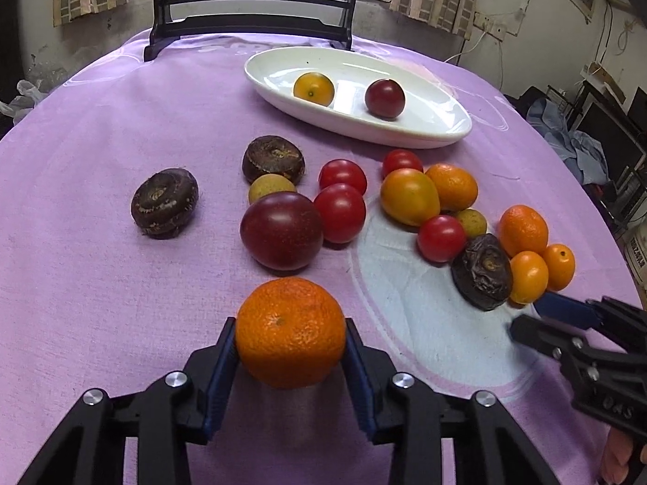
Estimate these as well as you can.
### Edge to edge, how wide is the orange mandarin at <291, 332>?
4.2 centimetres

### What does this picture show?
It shows a robot gripper at an orange citrus fruit over a purple-covered table with assorted small fruits and a white plate.

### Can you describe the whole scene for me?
A table with a purple cover holds a scattering of small round fruits, cherry tomatoes and dark, wrinkled items, with an orange citrus fruit at the gripper in front. Behind them is a white oval plate with one yellow-orange and one dark red piece on it. A black chair back stands at the far side of the table, and another gripper reaches in from the right.

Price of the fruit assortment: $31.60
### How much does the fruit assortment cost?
The fruit assortment costs $31.60.

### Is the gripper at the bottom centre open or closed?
It is partly open, with its jaws on either side of an orange fruit.

